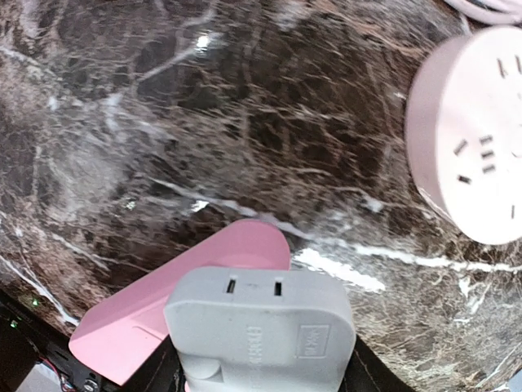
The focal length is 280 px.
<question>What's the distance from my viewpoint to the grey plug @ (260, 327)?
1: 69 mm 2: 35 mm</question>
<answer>1: 69 mm</answer>
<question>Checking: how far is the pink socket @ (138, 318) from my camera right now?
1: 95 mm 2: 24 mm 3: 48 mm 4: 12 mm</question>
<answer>1: 95 mm</answer>
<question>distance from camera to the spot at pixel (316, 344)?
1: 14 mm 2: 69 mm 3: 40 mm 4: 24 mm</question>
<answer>2: 69 mm</answer>
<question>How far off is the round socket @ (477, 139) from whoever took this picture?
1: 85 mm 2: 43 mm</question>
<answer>1: 85 mm</answer>
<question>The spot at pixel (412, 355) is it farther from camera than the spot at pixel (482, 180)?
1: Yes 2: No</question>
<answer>1: Yes</answer>
